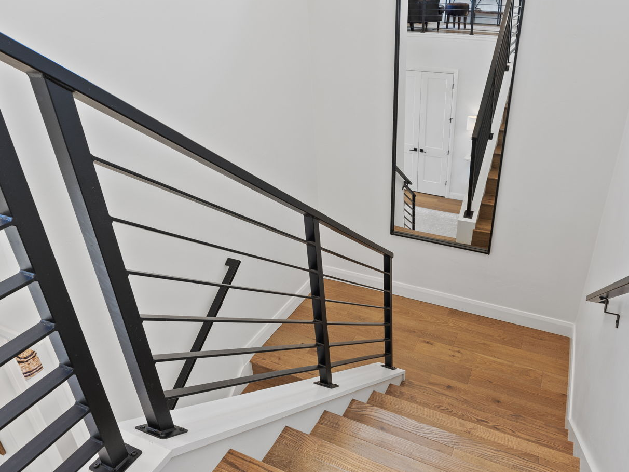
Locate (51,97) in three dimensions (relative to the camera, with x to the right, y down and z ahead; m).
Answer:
(-0.40, -0.22, 0.81)

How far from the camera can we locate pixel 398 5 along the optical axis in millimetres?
2816

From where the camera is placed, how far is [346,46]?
10.2ft

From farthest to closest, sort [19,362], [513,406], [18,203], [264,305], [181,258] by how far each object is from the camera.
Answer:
[264,305] > [513,406] > [181,258] > [19,362] > [18,203]

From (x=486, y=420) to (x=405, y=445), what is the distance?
879mm

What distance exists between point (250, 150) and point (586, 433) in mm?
2200

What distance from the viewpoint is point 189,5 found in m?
2.18

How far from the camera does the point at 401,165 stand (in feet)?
10.8

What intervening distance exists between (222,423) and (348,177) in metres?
2.41

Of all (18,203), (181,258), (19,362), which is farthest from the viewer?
(181,258)

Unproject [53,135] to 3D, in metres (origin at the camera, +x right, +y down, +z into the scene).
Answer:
(-0.42, -0.17, 0.85)

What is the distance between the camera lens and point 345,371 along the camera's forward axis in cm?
230

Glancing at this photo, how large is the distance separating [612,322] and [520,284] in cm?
130

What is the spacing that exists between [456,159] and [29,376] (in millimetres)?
2538

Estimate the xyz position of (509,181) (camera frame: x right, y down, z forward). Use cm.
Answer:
(125, -35, 298)

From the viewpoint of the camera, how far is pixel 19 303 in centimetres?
169

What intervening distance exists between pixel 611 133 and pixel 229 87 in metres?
2.07

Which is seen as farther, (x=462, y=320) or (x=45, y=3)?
(x=462, y=320)

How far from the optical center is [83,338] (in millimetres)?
904

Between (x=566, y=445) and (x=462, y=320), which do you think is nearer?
(x=566, y=445)

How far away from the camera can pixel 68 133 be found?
2.80 ft

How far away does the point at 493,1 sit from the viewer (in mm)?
2576

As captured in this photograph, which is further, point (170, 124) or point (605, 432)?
point (170, 124)
